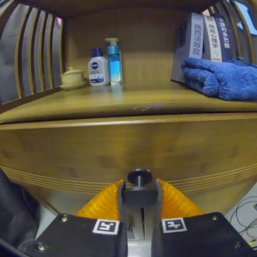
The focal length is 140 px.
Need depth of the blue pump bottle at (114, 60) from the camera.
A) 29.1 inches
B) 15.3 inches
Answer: B
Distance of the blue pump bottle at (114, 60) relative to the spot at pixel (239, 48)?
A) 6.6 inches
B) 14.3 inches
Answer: B
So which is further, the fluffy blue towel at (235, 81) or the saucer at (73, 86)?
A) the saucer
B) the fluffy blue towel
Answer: A
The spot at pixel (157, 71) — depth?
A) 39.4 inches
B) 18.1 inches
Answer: B
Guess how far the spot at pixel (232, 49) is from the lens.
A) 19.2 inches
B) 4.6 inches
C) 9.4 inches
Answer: C
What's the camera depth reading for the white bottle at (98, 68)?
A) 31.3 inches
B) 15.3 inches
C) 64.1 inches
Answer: B
